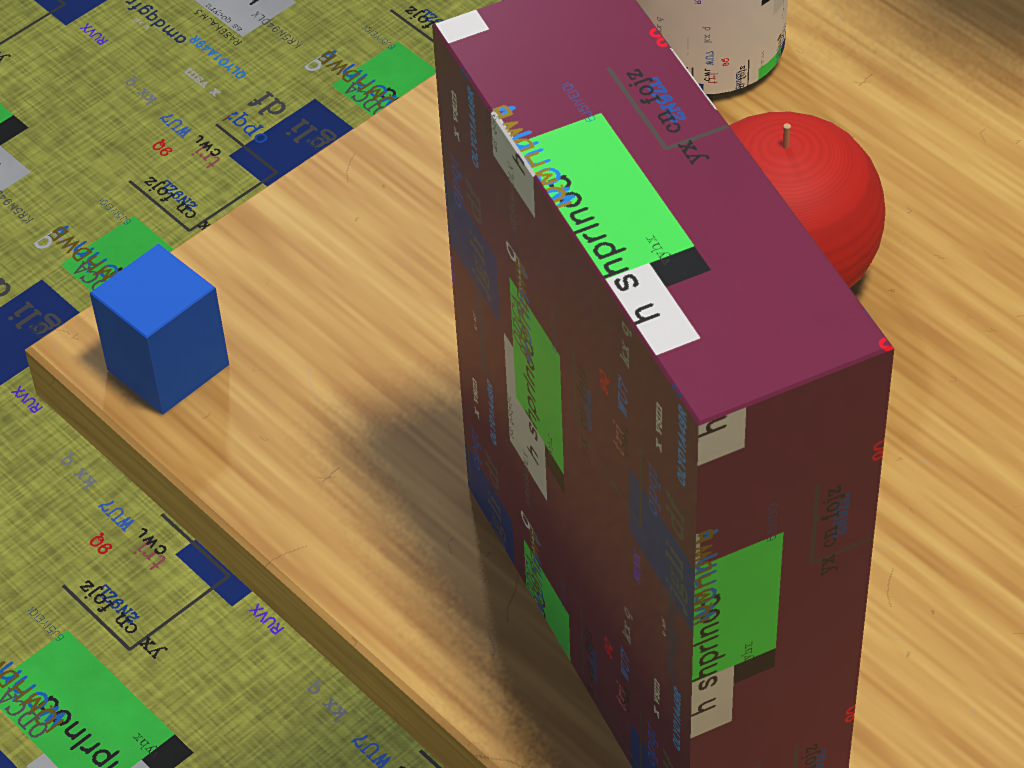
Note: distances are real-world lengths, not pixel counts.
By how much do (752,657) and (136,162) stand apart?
1.565 metres

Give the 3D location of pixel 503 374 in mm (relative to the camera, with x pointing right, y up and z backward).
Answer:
(-3, 3, -876)

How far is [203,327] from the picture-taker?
0.994 meters

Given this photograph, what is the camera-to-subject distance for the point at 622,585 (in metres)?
0.834

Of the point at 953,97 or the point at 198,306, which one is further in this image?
the point at 953,97

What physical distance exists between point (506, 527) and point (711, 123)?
0.216 meters

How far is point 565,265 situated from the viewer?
769 millimetres

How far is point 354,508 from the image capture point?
97.5 centimetres

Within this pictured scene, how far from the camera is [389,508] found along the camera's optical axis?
3.198 feet

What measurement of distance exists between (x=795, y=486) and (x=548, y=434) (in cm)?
12.1

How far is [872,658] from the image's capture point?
92.8 cm

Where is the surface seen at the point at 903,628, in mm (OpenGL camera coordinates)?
(132, -82, -935)

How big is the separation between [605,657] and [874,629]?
0.105 m

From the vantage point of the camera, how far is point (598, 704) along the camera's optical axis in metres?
0.915

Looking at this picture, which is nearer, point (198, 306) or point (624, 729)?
point (624, 729)

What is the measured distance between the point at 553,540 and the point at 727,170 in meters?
0.174

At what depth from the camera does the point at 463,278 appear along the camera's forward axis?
0.880 metres

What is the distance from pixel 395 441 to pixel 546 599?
0.320 ft

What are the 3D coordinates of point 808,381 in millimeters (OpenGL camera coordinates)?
(77, 1, -718)

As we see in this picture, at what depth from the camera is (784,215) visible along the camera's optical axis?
75.4cm

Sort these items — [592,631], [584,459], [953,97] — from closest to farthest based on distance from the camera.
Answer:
[584,459] → [592,631] → [953,97]

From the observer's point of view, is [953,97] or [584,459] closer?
[584,459]

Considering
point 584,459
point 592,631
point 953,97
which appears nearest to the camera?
point 584,459
